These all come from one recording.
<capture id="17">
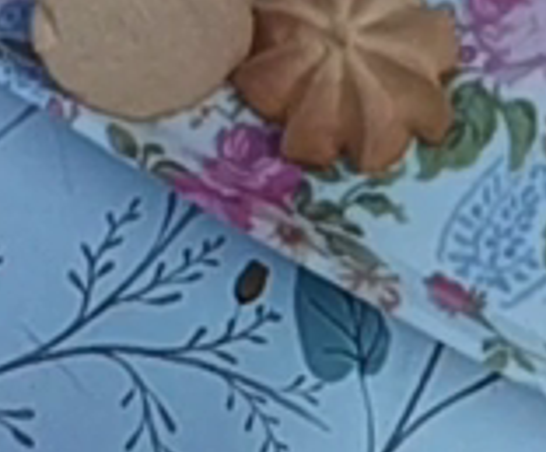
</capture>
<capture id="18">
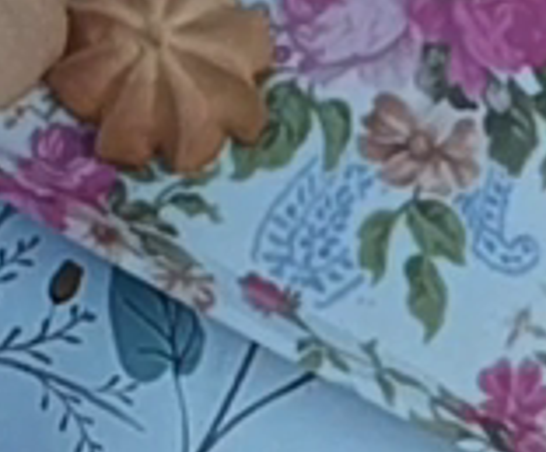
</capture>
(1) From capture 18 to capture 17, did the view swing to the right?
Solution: no
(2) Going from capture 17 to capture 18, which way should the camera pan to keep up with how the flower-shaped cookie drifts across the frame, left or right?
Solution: left
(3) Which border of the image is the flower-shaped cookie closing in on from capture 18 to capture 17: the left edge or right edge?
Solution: right edge
